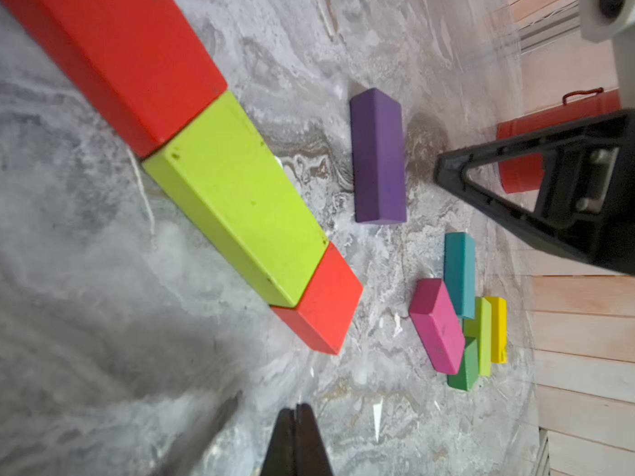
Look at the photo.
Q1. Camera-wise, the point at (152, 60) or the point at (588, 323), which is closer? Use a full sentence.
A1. In this photo, of the point at (152, 60) and the point at (588, 323), the one closer to the camera is the point at (152, 60).

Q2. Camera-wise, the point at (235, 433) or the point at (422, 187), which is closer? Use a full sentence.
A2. In this photo, of the point at (235, 433) and the point at (422, 187), the one closer to the camera is the point at (235, 433).

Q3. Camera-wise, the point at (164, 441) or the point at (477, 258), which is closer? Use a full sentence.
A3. In this photo, of the point at (164, 441) and the point at (477, 258), the one closer to the camera is the point at (164, 441).

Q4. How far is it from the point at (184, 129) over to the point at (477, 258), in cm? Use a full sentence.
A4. The direct distance between the point at (184, 129) and the point at (477, 258) works out to 30.8 centimetres.

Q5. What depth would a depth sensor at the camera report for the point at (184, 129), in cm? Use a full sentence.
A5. From the look of it, the point at (184, 129) is 7.5 centimetres from the camera.

